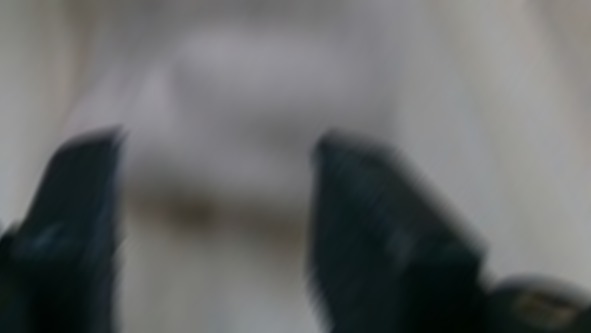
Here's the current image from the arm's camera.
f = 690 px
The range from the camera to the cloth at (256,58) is 0.16 meters.
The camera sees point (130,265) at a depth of 0.15 meters.
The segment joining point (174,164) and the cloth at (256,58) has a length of 0.03 meters.
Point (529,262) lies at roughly 0.18 meters from the camera.
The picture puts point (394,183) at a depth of 0.09 meters.
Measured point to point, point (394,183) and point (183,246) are 0.08 meters apart.
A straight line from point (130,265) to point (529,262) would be 0.09 meters long.
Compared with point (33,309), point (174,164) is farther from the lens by 0.09 meters.
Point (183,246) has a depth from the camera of 0.16 meters.
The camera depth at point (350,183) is 0.09 meters.
